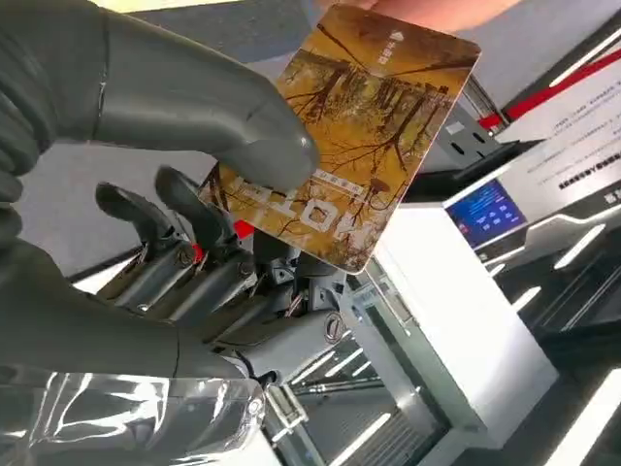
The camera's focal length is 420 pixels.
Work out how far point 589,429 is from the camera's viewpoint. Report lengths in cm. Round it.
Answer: about 232cm
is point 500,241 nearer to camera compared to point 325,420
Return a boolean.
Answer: false
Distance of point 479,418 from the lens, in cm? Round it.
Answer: about 276cm
